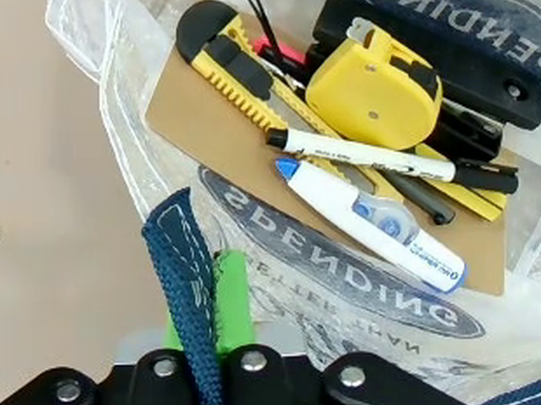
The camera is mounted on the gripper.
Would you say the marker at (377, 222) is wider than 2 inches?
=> no
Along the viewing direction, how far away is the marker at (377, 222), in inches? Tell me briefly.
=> Maybe 8.4 inches.
